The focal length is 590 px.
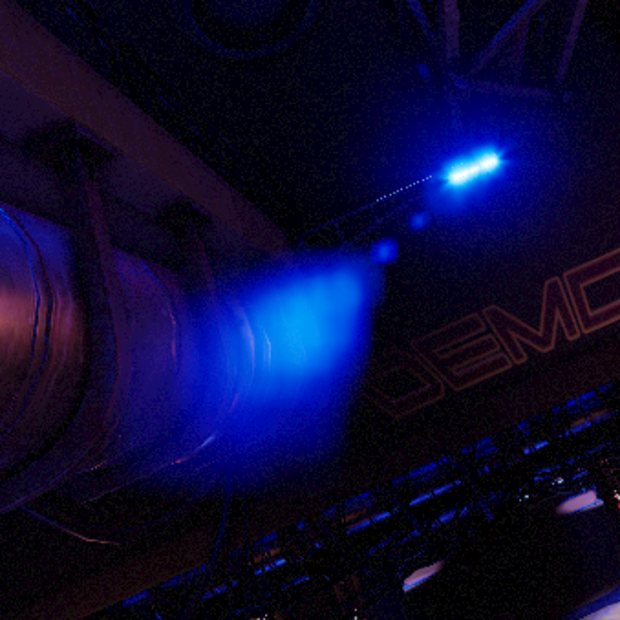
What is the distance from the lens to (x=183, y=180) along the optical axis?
5.08 metres

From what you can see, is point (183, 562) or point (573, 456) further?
point (573, 456)

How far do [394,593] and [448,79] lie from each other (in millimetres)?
35836

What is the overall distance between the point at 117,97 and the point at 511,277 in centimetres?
665

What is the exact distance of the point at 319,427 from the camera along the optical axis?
9528 mm

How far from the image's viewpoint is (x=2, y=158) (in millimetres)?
3909

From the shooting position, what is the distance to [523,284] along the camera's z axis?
8.97 meters

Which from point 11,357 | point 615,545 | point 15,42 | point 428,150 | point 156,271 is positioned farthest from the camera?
point 615,545

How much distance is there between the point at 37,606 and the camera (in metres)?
10.2

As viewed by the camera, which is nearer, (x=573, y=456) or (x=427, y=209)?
(x=427, y=209)

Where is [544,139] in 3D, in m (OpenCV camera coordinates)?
(4.05, -2.95, 9.32)

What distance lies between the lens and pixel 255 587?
47.4ft

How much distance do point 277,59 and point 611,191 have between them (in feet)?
22.3

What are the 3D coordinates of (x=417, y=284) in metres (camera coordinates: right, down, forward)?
(1.82, -0.46, 9.50)

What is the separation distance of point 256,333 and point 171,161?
1.98 m

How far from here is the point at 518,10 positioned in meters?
6.58

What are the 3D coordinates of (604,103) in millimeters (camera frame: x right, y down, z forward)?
(5114, -3588, 9122)

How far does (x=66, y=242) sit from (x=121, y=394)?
3.32 ft

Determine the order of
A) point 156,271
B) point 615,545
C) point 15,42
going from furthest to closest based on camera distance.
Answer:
point 615,545
point 156,271
point 15,42

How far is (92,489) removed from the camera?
202 inches

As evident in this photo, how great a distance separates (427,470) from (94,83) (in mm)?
10701

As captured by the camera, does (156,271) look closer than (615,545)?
Yes

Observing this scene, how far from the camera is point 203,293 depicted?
5097 mm
